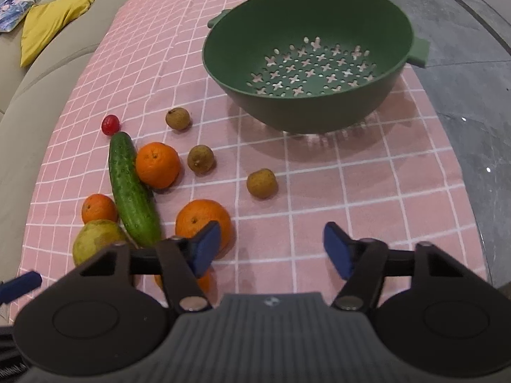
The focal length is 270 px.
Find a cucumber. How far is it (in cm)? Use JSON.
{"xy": [135, 204], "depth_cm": 22.3}
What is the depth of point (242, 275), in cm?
20.5
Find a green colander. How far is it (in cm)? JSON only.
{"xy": [310, 57], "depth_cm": 31.0}
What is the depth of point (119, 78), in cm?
41.0
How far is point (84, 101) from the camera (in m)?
0.41
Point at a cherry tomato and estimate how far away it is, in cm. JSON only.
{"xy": [109, 126], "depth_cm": 31.8}
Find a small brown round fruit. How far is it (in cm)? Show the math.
Pixel: (261, 182)
Endpoints: (247, 190), (276, 178)
Size in the image = sqrt((276 - 247)**2 + (190 - 178)**2) = 31 px
Real size ~ 2.6 cm
Depth = focal length * real size / size in the image = 270 * 2.6 / 31 = 22.6 cm
